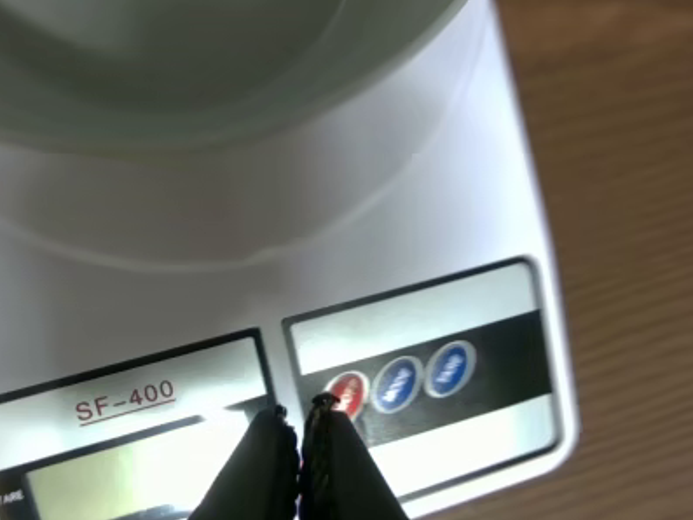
**Could you estimate how far the point at (554, 74) is from the camera?
A) 18 centimeters
B) 9 centimeters
C) 34 centimeters**
A

**Could you estimate how far the point at (672, 454) is from the camera?
A) 19 centimeters
B) 32 centimeters**
A

**Could you estimate how far the point at (253, 234) is from the camera?
A) 20 centimeters
B) 12 centimeters**
B

**Could you estimate how far the point at (177, 349) is from the camera?
A) 13 centimeters
B) 23 centimeters**
A

**Could you estimate how far the point at (39, 349) is from the camera?
A) 12 centimeters
B) 19 centimeters
C) 8 centimeters**
A

**Could you estimate how far the point at (416, 164) is from the camera?
A) 14 centimeters
B) 24 centimeters**
A

**Estimate the camera's range to the point at (259, 503).
A) 14 centimeters
B) 29 centimeters
C) 63 centimeters
D) 6 centimeters**
D

